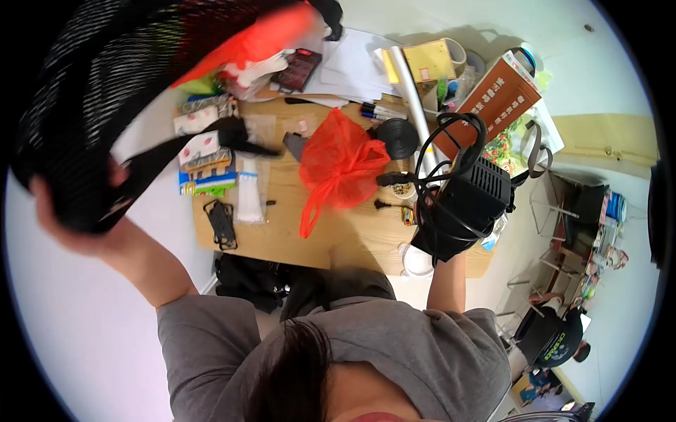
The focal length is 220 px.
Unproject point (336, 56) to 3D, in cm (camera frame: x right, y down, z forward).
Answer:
(0.6, -46.9, 50.0)

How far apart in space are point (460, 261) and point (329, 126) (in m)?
0.46

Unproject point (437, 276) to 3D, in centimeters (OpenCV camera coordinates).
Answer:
(20.9, 12.1, 38.7)

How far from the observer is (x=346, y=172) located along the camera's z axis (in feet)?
1.82

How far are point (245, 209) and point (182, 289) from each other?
41.0 cm

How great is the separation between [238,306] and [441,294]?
398 mm

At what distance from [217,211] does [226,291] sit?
399 mm

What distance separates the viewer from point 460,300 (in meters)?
0.36

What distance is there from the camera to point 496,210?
0.18 meters

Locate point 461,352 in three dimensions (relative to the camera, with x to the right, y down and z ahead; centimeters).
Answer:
(15.5, 16.5, 19.0)

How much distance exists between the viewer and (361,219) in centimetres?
63.6

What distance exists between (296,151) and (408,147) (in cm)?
31.7

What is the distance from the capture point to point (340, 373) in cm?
20.5

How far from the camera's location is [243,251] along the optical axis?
680 millimetres

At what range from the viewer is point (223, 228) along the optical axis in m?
0.66

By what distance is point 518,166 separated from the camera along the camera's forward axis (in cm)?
40.5

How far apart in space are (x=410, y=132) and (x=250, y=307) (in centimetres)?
57.2

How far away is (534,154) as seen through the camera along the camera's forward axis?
1.042 feet
